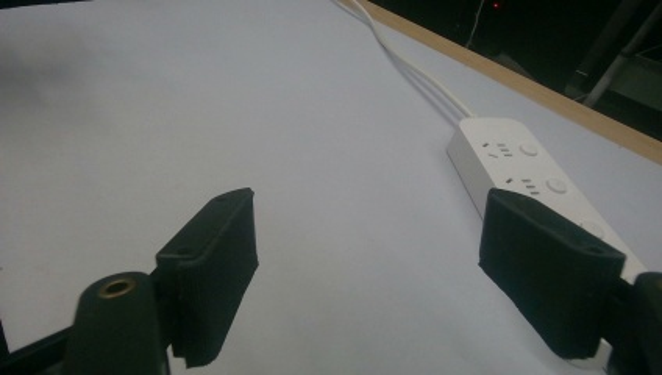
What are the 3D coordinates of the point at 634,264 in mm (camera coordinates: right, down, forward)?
(194, 49, 215)

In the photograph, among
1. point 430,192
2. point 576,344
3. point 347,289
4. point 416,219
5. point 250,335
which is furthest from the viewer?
point 430,192

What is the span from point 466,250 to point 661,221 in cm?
18.6

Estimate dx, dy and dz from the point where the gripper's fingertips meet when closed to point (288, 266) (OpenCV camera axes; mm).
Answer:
(-36, 44, 106)

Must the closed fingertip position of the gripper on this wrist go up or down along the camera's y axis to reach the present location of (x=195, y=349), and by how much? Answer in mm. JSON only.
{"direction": "down", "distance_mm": 27}

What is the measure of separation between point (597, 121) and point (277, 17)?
44.3 centimetres

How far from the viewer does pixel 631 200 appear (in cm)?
29.6

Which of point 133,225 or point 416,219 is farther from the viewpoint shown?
point 416,219

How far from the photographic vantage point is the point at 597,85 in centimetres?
128.8

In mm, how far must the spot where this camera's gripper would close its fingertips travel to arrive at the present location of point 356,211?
144

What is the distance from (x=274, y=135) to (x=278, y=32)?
0.221 meters

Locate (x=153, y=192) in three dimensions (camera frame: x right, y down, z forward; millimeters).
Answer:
(-130, 4, 249)

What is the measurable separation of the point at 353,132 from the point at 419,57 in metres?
0.193

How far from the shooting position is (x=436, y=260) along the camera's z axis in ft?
0.764

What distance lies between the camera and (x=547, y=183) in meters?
0.252

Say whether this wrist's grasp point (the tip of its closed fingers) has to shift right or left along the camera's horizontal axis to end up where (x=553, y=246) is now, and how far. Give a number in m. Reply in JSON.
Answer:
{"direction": "right", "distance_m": 0.039}

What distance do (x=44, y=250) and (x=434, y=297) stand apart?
0.244m

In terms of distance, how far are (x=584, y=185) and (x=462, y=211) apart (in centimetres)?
13.2

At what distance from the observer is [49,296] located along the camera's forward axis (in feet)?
0.622

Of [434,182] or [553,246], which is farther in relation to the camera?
[434,182]

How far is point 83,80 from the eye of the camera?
338 mm

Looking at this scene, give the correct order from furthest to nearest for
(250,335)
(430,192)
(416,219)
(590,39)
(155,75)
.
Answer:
(590,39) → (155,75) → (430,192) → (416,219) → (250,335)

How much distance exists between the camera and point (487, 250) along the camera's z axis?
93 mm

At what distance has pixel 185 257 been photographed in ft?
0.218

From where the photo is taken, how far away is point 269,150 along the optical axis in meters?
0.293

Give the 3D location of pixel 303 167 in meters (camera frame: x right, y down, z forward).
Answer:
(-0.022, -0.016, 0.283)

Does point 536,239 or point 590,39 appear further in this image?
point 590,39
